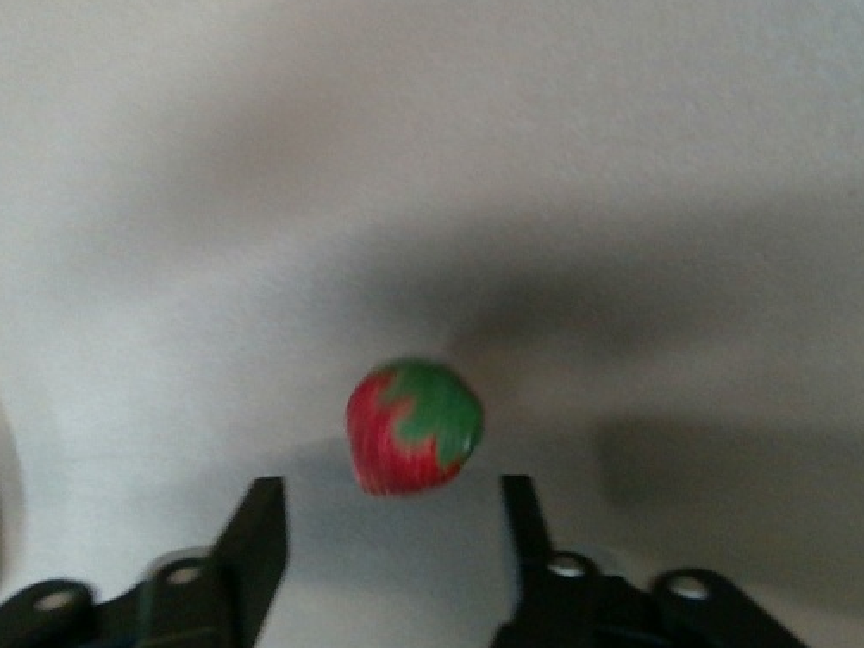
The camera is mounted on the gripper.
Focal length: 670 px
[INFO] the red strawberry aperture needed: 3.2 centimeters
